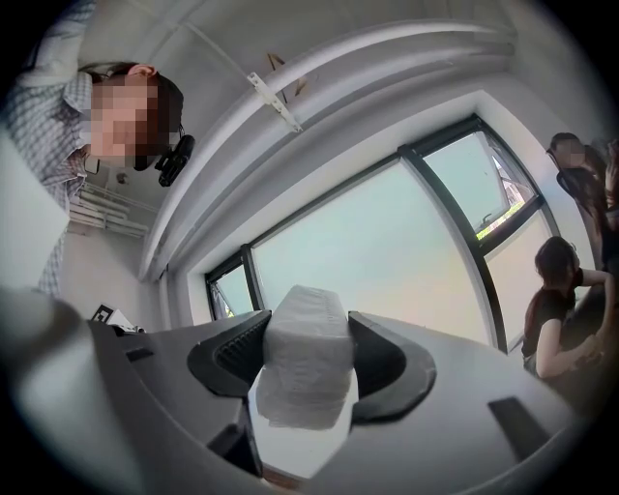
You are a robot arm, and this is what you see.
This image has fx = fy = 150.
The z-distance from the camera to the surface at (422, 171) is 0.777 metres.
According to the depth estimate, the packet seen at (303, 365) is 0.068 metres from the camera.
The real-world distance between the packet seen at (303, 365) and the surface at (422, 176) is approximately 1.161 metres.
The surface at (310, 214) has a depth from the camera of 1.235 metres.
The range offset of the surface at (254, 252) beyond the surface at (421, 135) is 0.678 metres.
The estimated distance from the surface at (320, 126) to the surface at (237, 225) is 0.960 metres.
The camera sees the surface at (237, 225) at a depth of 1.111 metres.
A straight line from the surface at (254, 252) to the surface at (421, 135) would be 1.792 metres long.
